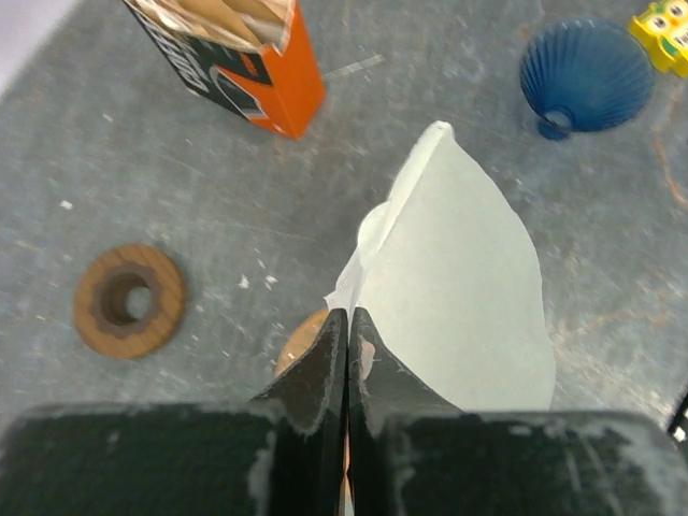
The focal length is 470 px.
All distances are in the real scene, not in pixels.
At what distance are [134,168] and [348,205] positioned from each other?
217 mm

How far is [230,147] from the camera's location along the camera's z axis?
0.453m

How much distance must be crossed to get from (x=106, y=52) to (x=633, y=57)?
50.0 centimetres

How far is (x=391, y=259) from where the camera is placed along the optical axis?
141 mm

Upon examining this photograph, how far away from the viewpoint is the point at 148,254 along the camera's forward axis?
409 millimetres

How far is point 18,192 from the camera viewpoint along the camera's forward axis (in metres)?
0.472

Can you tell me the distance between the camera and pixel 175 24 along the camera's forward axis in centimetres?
33.4

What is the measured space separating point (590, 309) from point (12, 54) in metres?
0.634

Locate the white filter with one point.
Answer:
(461, 291)

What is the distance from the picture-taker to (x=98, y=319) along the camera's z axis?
400 millimetres

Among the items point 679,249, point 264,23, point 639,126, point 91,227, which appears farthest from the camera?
point 91,227

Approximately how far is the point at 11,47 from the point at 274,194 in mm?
347

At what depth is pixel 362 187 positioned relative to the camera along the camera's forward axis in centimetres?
42.6

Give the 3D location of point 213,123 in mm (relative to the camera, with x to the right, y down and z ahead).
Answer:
(-129, -133, 461)

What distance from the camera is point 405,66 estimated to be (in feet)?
1.471

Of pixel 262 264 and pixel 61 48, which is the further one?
pixel 61 48

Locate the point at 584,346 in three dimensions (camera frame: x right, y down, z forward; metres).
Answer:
(0.195, 0.072, 0.370)

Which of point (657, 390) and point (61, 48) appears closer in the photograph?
point (657, 390)
